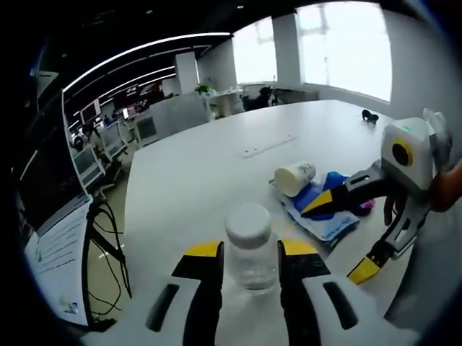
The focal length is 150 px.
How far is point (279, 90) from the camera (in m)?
2.583
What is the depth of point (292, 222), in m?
0.291
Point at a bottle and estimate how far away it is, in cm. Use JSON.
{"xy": [250, 250], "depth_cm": 9.8}
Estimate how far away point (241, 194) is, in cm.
37.7
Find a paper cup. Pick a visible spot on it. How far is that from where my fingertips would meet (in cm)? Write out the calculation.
Where the fingertips would meet: pixel (243, 236), depth ≈ 12.4 cm
Paper cup: pixel (292, 178), depth ≈ 30.6 cm
Ahead = object depth - fingertip depth = 30.6 - 12.4 = 18.2 cm
Right of the fingertips ≈ 9.9 cm
Down from the fingertips ≈ -4.9 cm
Total distance = √(ahead² + right² + down²) = √(18.2² + 9.9² + (-4.9)²) = 21.3 cm
